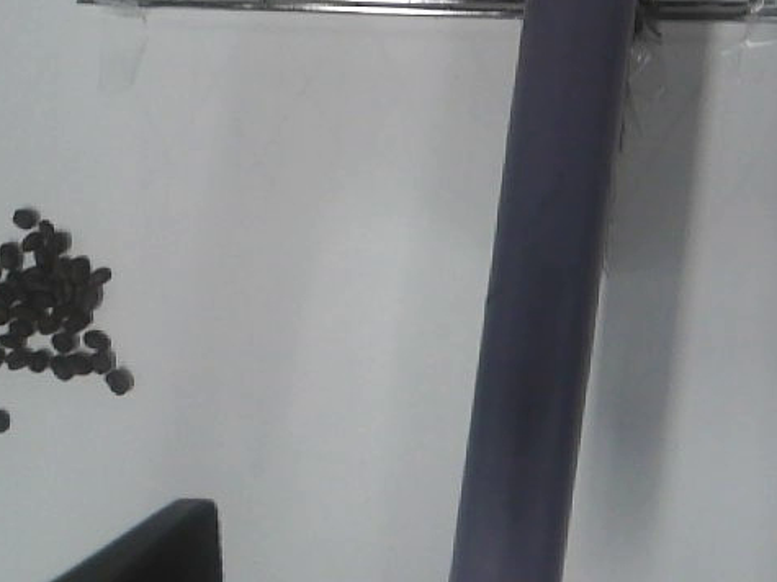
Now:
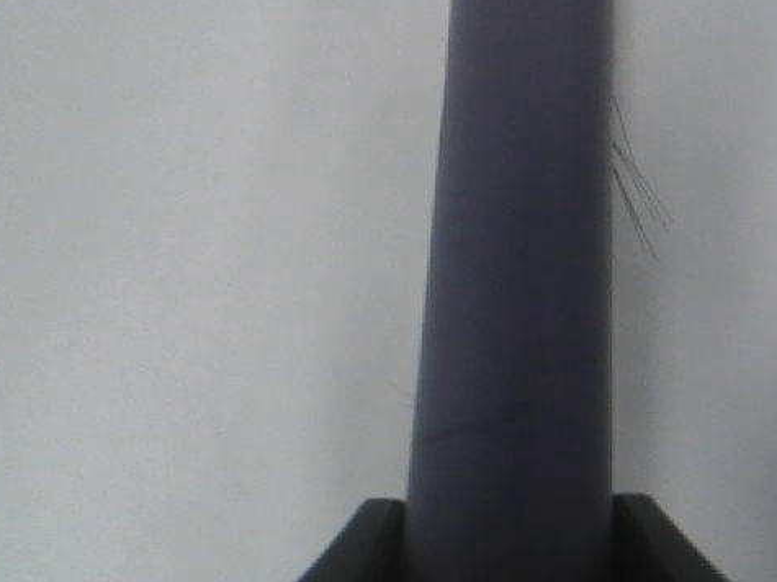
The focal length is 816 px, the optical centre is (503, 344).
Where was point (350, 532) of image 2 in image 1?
on the gripper
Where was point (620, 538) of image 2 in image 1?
on the gripper
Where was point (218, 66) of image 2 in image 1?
[459, 268]
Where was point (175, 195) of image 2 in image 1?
[430, 363]
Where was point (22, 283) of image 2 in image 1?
[333, 426]
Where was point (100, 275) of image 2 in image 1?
[382, 420]
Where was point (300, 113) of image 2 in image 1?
hidden
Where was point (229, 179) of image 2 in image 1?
[467, 350]
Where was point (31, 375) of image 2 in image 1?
[340, 488]
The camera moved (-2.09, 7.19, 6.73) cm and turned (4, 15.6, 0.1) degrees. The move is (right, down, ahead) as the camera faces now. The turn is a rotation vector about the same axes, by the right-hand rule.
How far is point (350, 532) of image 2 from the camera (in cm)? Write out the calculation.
Match in image 1: it moves with the camera, so can't triangulate
Estimated depth ~ 10.3 cm
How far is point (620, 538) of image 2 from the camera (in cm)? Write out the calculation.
Match in image 1: it moves with the camera, so can't triangulate
Estimated depth ~ 10.8 cm
